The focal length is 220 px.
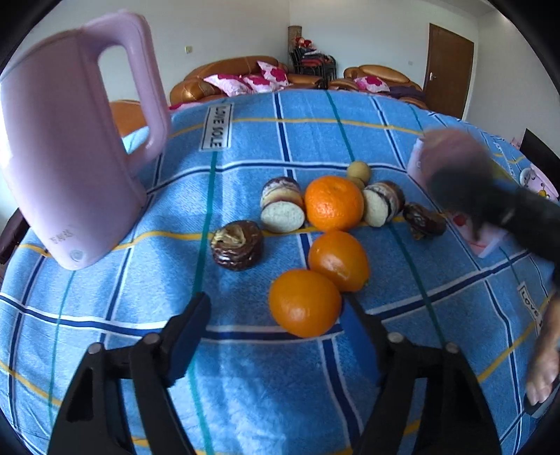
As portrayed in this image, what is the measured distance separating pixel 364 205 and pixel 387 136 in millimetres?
170

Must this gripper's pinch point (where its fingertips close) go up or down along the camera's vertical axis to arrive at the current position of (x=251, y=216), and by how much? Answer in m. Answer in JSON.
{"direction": "up", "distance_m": 0.054}

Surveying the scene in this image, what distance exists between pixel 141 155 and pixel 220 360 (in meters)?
0.187

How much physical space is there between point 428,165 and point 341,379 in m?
0.116

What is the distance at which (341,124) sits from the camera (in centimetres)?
24.3

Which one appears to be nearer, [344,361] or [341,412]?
[341,412]

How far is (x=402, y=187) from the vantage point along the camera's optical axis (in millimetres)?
199

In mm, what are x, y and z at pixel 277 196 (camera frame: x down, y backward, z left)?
(-30, -149, -3)

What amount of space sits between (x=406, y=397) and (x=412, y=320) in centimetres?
8.8

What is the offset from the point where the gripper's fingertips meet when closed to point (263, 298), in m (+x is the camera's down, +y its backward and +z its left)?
(0.002, -0.001, 0.006)

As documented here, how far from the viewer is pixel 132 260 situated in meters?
0.151

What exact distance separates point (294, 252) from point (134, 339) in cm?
13.0

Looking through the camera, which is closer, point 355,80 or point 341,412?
point 341,412

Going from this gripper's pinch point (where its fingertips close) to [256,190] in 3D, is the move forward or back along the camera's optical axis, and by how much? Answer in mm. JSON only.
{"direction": "forward", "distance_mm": 59}

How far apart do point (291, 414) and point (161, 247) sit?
14.3cm

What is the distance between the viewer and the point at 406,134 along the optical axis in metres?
0.247

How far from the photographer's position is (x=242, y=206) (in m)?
0.180

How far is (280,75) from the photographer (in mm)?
2277

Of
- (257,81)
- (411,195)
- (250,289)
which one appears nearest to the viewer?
(250,289)

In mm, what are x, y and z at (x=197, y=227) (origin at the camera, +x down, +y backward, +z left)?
(-10, -170, 64)

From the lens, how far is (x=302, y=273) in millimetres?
111

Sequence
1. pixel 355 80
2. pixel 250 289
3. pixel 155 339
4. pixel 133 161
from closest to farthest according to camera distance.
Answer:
1. pixel 155 339
2. pixel 250 289
3. pixel 133 161
4. pixel 355 80

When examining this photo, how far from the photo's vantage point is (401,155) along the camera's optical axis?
0.237 metres

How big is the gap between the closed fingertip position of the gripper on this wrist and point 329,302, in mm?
41

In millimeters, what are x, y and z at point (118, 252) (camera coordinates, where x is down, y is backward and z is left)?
(12, -161, 145)

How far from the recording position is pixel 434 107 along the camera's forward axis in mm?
2473
